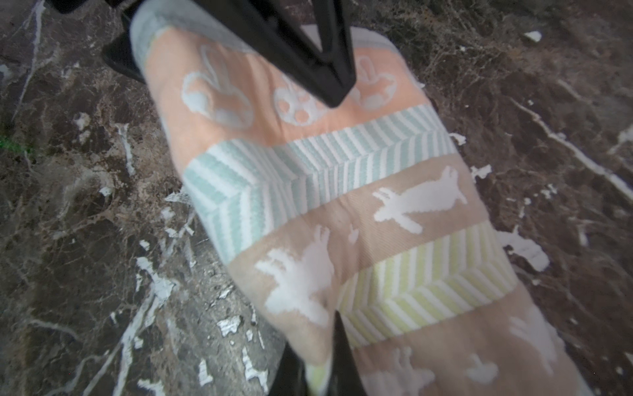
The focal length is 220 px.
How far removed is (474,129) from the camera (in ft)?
0.471

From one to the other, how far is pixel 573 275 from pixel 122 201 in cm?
26.9

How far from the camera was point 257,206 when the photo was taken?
0.238 feet

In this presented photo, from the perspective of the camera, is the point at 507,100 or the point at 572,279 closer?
the point at 572,279

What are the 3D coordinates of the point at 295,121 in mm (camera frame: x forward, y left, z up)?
(97, 8, 31)

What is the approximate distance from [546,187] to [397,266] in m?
0.111

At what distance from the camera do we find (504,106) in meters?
0.146

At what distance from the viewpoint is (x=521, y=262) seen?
0.120 meters

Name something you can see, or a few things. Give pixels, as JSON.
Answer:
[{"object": "striped towel", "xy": [342, 205]}]

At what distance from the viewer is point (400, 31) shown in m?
0.171

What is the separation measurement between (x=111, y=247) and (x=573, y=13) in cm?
35.5

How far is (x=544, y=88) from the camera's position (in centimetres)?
14.8

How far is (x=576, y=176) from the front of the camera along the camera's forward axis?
5.14 inches

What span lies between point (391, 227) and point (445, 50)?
0.142m

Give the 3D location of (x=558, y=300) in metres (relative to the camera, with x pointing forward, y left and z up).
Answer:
(0.114, -0.125, -0.049)

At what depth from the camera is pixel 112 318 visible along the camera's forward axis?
0.128 meters

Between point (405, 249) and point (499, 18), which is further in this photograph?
point (499, 18)

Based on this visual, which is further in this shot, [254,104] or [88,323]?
[88,323]
